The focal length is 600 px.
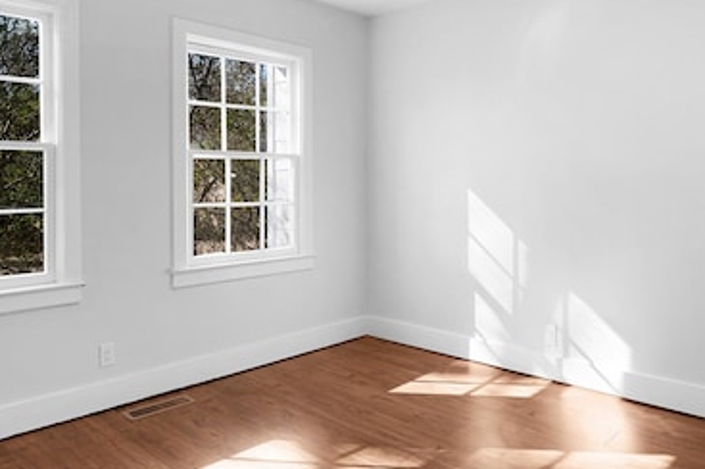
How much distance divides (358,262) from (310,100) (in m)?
1.43

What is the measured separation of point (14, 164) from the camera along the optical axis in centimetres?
356

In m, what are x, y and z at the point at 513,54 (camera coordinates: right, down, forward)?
(1.14, -1.27, 4.08)

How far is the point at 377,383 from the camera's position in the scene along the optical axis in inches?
162

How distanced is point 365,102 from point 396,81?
0.38 metres

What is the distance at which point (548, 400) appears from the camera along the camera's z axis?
12.0ft

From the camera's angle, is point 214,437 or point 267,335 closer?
point 214,437

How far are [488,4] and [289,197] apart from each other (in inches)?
83.0

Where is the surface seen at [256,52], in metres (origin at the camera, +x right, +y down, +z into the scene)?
(-0.68, -1.34, 4.49)

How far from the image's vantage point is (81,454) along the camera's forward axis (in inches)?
128

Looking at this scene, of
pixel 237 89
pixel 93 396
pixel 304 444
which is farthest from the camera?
pixel 237 89

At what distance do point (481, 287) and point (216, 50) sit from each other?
2.54 meters

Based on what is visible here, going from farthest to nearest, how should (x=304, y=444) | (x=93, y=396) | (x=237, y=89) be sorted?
(x=237, y=89) > (x=93, y=396) > (x=304, y=444)

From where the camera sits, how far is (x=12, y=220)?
358cm

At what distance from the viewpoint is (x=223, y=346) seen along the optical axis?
4.40 metres

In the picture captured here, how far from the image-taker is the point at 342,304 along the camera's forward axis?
17.0 feet

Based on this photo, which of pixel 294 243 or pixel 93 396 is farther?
pixel 294 243

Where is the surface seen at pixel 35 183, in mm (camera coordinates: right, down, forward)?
(-1727, -296, 3640)

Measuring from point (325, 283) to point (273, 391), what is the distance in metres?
1.19

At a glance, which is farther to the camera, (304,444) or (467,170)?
(467,170)

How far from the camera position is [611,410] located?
345 centimetres

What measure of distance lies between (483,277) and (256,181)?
184 centimetres

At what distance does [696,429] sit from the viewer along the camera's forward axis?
10.3 feet
